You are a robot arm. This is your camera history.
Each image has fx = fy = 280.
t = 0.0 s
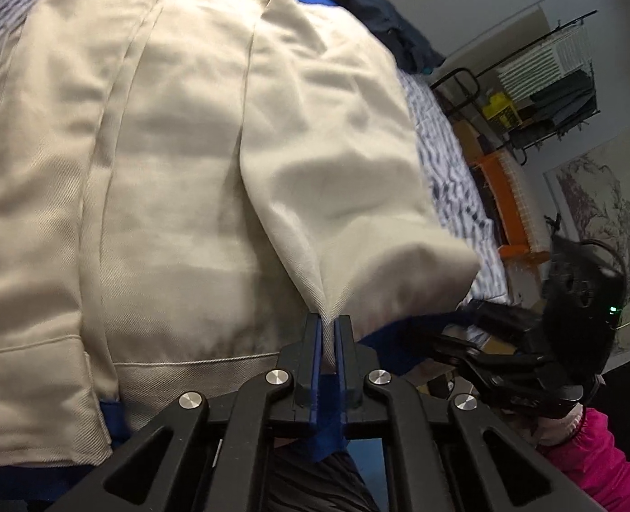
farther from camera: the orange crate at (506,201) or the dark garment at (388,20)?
The orange crate
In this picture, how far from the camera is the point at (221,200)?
14.5 centimeters
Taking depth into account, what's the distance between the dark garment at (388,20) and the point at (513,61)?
197.8 centimeters
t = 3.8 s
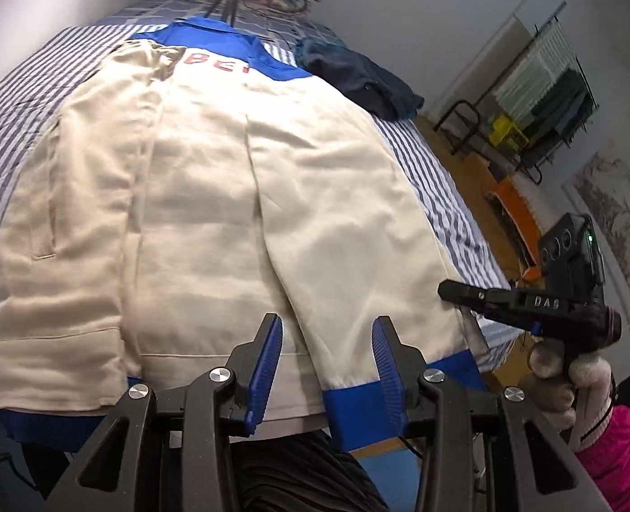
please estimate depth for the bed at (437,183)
49.3 centimeters
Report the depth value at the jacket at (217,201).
23.8 centimeters
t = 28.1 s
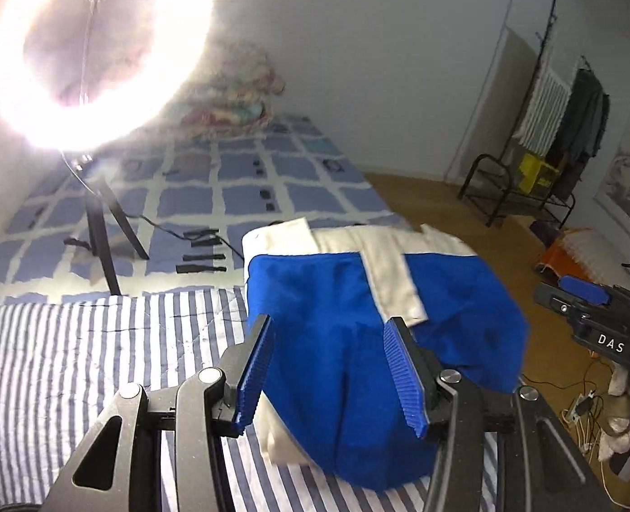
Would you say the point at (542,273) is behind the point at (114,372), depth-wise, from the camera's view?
Yes
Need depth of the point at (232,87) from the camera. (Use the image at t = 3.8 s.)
35.4 centimeters
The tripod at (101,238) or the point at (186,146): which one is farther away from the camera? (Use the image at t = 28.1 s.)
The point at (186,146)
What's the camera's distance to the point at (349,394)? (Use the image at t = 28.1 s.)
21.3 centimeters
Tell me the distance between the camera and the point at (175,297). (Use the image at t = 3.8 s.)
17.6 centimeters
